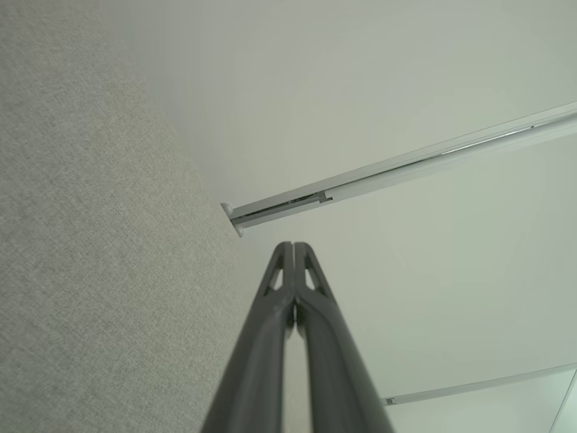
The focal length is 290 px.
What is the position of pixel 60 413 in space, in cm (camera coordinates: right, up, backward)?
(-11.9, -10.3, -14.6)

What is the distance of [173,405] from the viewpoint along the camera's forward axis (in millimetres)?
216

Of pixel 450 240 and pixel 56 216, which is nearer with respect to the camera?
pixel 56 216

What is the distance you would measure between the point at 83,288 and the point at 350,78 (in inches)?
24.64

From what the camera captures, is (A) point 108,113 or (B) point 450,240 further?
(B) point 450,240

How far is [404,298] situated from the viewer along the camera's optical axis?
37.35 inches

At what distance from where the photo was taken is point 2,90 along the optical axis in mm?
174

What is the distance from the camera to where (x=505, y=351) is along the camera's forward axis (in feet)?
3.501

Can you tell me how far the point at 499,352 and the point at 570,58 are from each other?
1029mm

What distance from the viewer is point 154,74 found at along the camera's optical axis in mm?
642

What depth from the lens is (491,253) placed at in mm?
846

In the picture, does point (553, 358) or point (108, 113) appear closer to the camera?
point (108, 113)

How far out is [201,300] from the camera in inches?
11.48

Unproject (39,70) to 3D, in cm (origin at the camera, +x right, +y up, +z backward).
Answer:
(-17.2, 10.1, -20.4)

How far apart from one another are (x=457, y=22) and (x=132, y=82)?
24.26 inches

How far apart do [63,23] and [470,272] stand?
104.8cm

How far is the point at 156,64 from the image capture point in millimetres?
632

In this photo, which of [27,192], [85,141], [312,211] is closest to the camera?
[27,192]

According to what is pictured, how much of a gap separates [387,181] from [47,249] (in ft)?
2.343

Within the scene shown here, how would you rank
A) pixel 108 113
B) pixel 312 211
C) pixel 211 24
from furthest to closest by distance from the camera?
pixel 312 211
pixel 211 24
pixel 108 113

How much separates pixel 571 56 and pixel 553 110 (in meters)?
0.115

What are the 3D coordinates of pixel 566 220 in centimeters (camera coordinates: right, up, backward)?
(79.6, -1.0, -77.9)

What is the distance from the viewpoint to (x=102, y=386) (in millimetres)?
172
